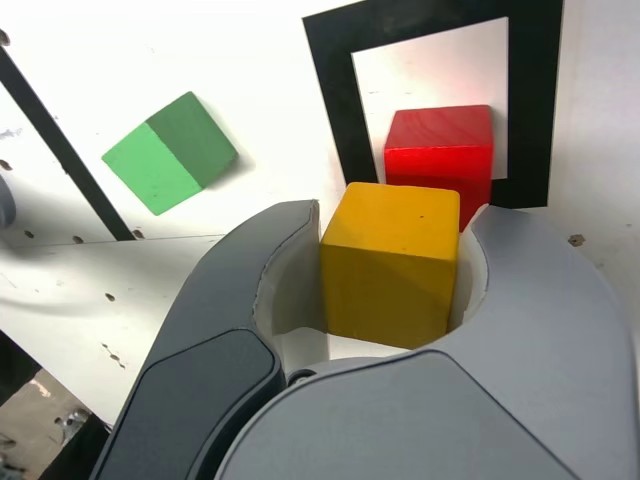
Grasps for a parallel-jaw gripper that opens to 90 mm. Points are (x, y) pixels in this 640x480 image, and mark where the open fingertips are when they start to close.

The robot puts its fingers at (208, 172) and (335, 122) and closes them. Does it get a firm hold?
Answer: No

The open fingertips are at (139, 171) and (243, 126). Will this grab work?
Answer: Yes

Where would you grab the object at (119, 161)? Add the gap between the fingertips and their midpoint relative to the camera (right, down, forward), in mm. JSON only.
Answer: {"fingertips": [[146, 94], [221, 187]], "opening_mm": 60, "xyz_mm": [-70, -52, 210]}

